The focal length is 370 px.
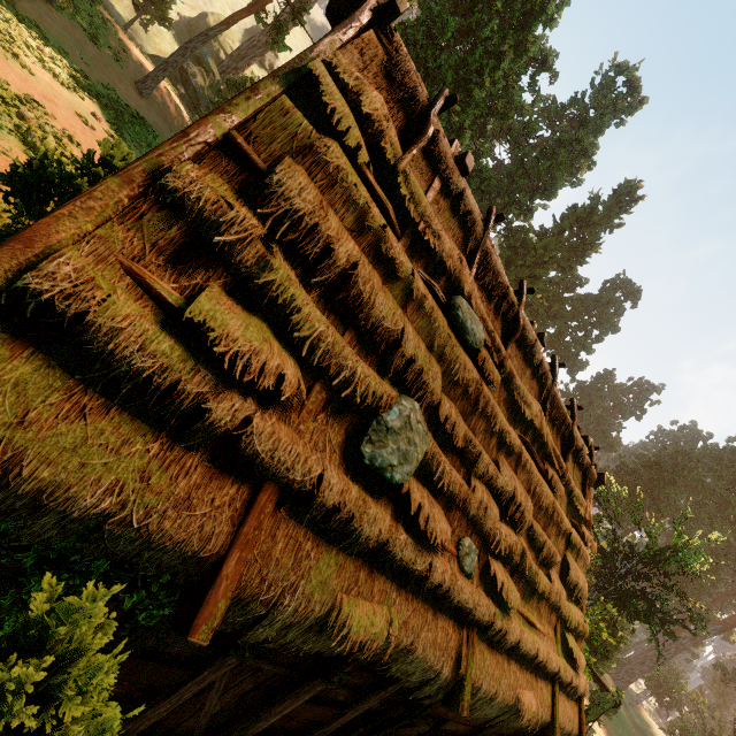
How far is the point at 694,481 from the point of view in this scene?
51531 millimetres

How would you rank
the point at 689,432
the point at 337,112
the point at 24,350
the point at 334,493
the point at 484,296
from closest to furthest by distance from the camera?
the point at 24,350
the point at 334,493
the point at 337,112
the point at 484,296
the point at 689,432

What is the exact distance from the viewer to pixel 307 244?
3.34 meters

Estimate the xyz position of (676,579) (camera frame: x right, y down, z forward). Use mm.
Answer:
(43736, 29890, 52125)

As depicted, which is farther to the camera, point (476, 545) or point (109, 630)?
point (476, 545)

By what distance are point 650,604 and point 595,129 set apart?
49.9 metres

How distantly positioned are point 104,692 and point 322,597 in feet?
6.04

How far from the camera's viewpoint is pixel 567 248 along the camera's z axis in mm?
43781

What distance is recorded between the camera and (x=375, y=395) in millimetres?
3783

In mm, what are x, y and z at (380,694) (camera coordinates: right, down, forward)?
(164, 4426, 4996)

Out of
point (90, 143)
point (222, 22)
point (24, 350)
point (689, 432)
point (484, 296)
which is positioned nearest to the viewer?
point (24, 350)

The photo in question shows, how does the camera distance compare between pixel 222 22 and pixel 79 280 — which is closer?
pixel 79 280

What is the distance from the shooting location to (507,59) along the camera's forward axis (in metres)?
24.8

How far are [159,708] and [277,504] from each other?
2864 millimetres

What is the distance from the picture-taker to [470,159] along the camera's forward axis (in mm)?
5734

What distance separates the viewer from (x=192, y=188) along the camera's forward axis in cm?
257

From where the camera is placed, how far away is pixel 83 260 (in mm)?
2086

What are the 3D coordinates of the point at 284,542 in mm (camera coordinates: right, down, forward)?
(-679, 1419, 2998)

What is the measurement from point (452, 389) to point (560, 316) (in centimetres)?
5295

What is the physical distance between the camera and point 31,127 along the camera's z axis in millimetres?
9656

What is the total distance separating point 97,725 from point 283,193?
134 inches

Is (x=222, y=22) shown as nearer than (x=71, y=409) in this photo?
No

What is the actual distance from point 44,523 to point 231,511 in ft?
3.37
